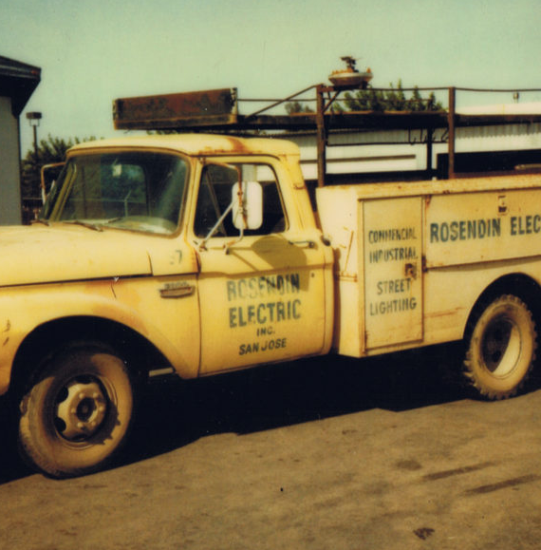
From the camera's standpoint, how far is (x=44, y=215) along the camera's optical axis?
6.47 m

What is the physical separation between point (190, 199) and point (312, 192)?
149cm

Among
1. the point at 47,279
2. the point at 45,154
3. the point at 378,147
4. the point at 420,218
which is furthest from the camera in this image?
the point at 45,154

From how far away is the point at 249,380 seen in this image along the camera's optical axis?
801 cm

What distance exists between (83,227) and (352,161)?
13093 mm

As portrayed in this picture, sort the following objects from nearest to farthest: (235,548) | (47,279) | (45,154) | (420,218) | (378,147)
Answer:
(235,548) < (47,279) < (420,218) < (378,147) < (45,154)

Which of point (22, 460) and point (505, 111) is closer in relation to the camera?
point (22, 460)

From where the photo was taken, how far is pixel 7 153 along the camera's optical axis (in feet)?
51.7

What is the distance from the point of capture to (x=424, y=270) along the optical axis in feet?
21.8

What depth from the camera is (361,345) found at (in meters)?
6.28

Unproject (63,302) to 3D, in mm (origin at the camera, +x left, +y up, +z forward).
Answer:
(1233, -163, 5063)

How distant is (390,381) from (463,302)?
1.47 meters

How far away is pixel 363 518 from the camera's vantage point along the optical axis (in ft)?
15.3

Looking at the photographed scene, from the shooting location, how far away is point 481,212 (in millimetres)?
6958

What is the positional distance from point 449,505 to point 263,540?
1152 mm

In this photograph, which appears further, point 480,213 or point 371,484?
point 480,213

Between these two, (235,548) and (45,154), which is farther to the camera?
(45,154)

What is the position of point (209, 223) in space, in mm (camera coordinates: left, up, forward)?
(415, 346, 5819)

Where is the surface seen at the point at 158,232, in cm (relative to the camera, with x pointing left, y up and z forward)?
(74, 28, 568)

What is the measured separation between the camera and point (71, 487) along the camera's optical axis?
17.0ft

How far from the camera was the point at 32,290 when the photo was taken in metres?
4.97

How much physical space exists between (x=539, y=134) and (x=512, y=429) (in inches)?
738

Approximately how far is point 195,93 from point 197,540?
11.9ft
